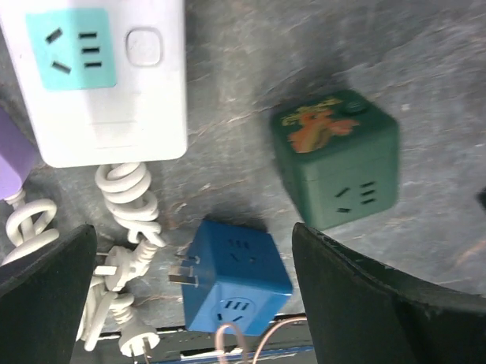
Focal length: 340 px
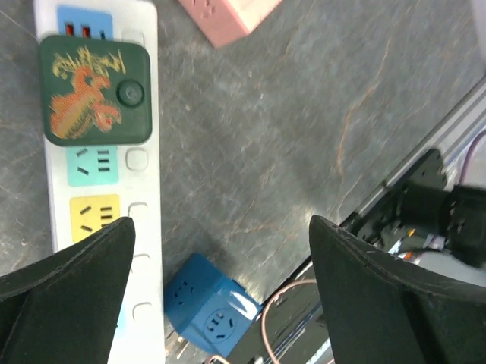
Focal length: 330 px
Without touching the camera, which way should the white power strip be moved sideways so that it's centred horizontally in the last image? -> right
